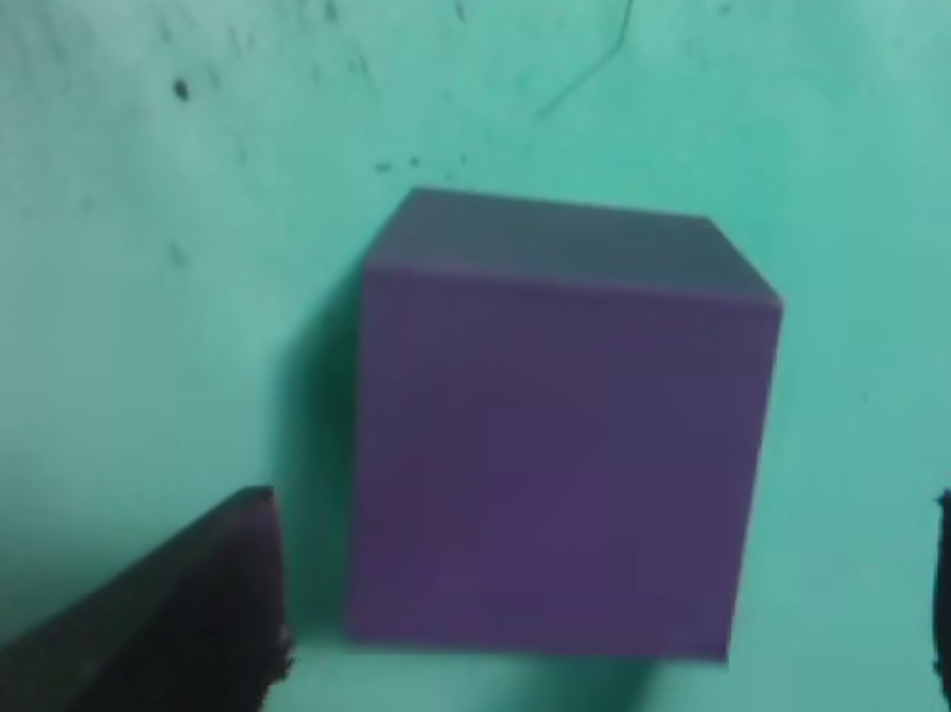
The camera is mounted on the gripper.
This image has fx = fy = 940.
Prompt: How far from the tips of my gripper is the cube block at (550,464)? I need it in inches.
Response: 0.3 inches.

